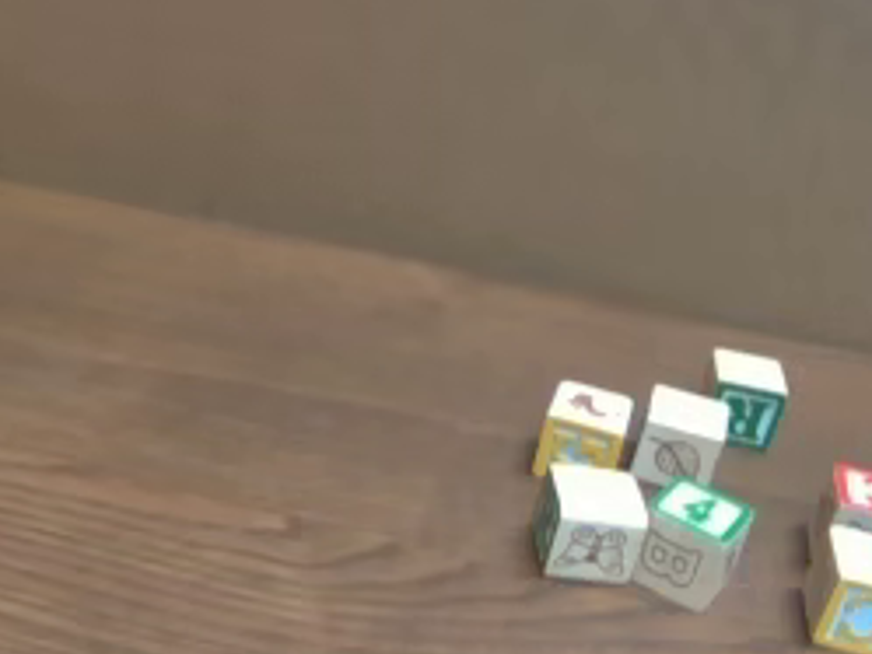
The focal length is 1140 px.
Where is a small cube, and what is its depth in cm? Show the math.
Position in the image: (593, 519)
Edge pixels: (537, 519), (645, 530)
Apparent size = √((645 − 537)² + (530 − 519)²) = 109 px
Actual size ≈ 3.6 cm
Distance = focal length × actual size / apparent size = 1140 × 3.6 / 109 = 37.7 cm
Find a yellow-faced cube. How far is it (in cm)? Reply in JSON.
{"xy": [866, 592], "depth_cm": 37.2}
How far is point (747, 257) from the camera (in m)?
0.603
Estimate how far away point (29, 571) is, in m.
0.370
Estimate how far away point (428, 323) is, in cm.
56.7
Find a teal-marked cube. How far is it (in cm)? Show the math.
Position in the image: (747, 375)
Edge pixels: (747, 354), (747, 445)
Apparent size = 445 − 354 = 91 px
Actual size ≈ 4.0 cm
Distance = focal length × actual size / apparent size = 1140 × 4.0 / 91 = 50.1 cm
